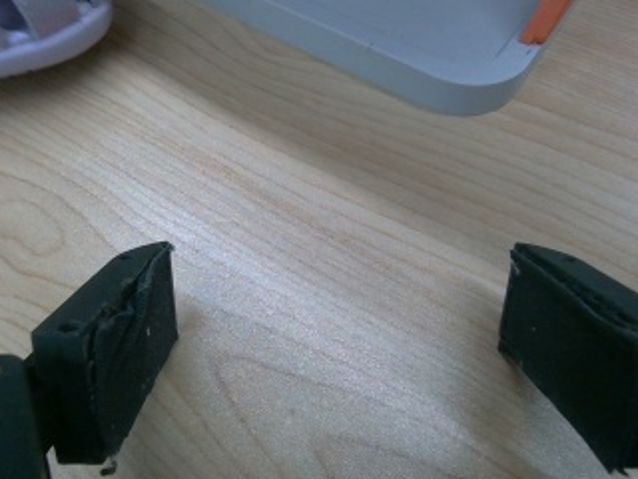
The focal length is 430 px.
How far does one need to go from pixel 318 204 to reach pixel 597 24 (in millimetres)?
129

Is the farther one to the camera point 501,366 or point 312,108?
point 312,108

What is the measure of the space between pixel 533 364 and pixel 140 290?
7.2cm

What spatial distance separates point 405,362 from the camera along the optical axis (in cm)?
9.9

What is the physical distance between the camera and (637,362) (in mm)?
60

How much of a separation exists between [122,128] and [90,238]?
39mm

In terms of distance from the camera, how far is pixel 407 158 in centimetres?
12.7

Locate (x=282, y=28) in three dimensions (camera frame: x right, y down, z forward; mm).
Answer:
(-13, -73, 149)

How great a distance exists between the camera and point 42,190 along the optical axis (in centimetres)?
11.9

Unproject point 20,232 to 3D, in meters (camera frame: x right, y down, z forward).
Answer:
(-0.080, -0.002, 0.112)

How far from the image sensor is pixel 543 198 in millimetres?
122

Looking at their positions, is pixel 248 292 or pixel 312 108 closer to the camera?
pixel 248 292

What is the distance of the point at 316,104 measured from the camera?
0.450 ft

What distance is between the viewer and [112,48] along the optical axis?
14.9 centimetres

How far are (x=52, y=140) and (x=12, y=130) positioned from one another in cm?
1.4

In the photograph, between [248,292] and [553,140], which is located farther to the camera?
[553,140]

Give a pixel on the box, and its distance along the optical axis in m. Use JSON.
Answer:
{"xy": [435, 60], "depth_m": 0.132}

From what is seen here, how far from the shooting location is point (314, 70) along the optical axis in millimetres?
145
